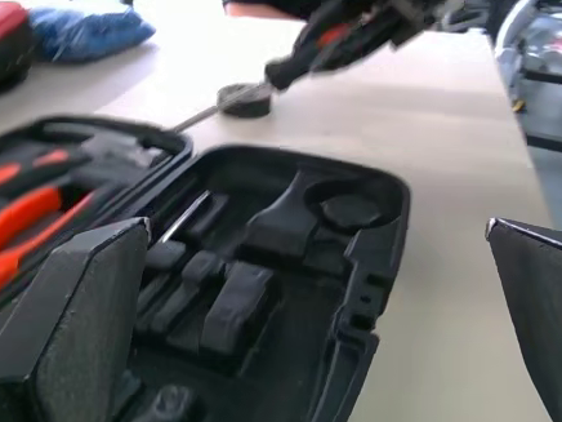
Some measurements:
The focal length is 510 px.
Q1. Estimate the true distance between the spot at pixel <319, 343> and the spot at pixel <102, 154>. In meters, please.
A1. 0.213

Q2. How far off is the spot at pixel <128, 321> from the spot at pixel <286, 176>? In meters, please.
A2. 0.250

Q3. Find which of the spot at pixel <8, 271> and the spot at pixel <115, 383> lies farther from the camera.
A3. spot at pixel <8, 271>

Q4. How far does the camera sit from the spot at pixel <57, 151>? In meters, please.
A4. 0.350

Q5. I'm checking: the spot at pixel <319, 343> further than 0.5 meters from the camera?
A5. No

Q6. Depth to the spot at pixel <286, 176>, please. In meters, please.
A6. 0.335

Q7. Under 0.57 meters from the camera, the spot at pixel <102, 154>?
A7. Yes

